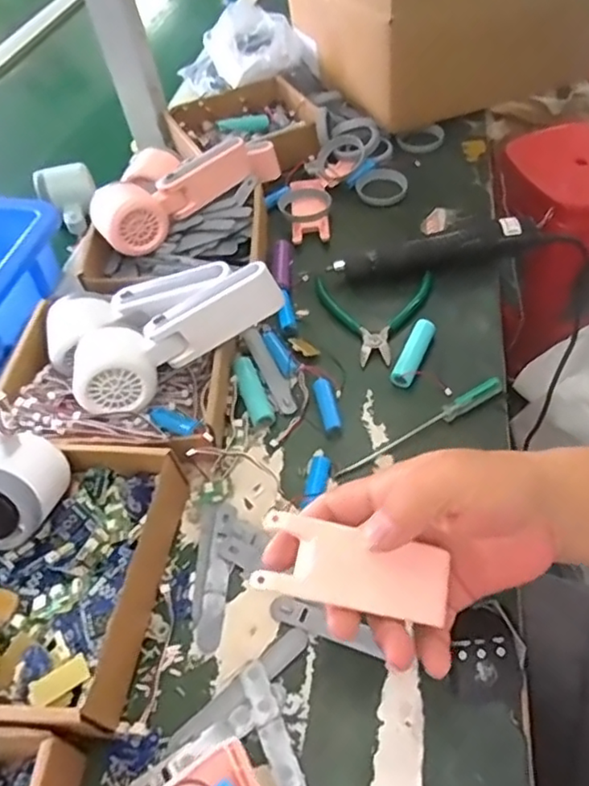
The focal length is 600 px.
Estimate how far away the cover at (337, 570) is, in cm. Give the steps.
Edge pixels: (249, 576), (445, 623)
Actual size across the view ≈ 10.5 cm
Size in pixels = √((445 − 249)² + (623 − 576)²) = 202 px
Distance = focal length × actual size ÷ size in pixels = 600 × 10.5 ÷ 202 = 31.2 cm
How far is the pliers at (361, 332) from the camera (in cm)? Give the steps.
Edge pixels: (314, 285), (433, 284)
Actual size across the view ≈ 11.2 cm
Size in pixels = √((433 − 314)² + (285 − 284)²) = 119 px
Distance = focal length × actual size ÷ size in pixels = 600 × 11.2 ÷ 119 = 56.5 cm
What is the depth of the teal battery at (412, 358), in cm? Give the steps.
Edge pixels: (429, 320), (396, 387)
Actual size across the view ≈ 6.5 cm
Size in pixels = √((429 − 396)² + (387 − 320)²) = 75 px
Distance = focal length × actual size ÷ size in pixels = 600 × 6.5 ÷ 75 = 52.0 cm
